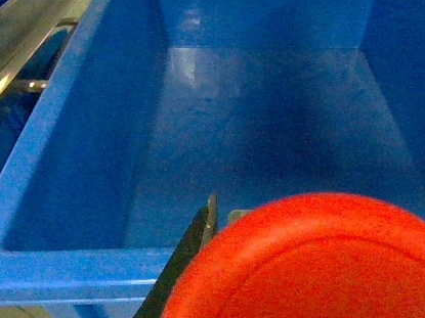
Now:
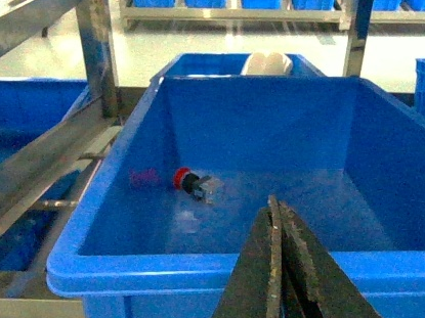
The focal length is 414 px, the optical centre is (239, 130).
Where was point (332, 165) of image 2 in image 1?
[346, 43]
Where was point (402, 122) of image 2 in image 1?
out of view
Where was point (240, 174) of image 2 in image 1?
[238, 52]
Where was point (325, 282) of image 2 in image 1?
on the gripper
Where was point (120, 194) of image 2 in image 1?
[77, 123]
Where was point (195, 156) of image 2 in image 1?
[186, 31]
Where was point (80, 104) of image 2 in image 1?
out of view
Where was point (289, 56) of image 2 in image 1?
out of view
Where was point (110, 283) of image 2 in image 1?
[46, 293]
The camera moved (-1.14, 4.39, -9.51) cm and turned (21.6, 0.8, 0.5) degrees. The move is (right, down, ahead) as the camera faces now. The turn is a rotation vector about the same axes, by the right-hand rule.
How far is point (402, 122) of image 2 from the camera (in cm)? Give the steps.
Match in image 1: out of view, so can't triangulate
Depth by eye: about 52.6 cm
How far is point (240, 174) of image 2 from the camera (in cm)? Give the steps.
Match in image 1: (238, 52)
Lens distortion: small
With the camera's turn undone = (238, 52) rotated by (-21.6, -0.8, -0.5) degrees = (232, 210)
Shift in y = 210 - 174 = 36 px
Pixels from centre = 210 - 130 = 80 px
Depth = (focal length * move down - pixels from centre * move ahead) / shift = (414 * 4.39 - 80 * (-9.51)) / 36 = (1817.46 - (-760.8)) / 36 = 2578.26 / 36 = 71.6 cm
